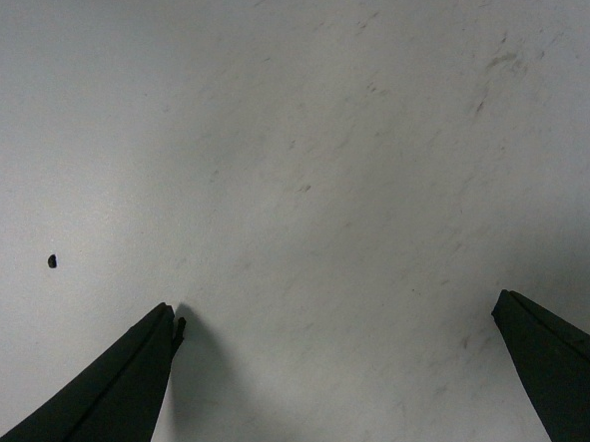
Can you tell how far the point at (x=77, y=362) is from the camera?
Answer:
The range from the camera to the point at (x=77, y=362) is 0.101 meters.
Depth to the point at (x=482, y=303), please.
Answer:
The camera is separated from the point at (x=482, y=303) by 0.101 meters.
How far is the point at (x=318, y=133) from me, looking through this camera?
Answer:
The z-distance from the camera to the point at (x=318, y=133) is 0.104 meters.
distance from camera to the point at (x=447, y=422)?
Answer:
The distance between the camera and the point at (x=447, y=422) comes out to 0.099 meters.
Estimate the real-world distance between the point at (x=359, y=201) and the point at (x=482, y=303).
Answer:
In the real scene, the point at (x=359, y=201) and the point at (x=482, y=303) are separated by 0.041 meters, point to point.
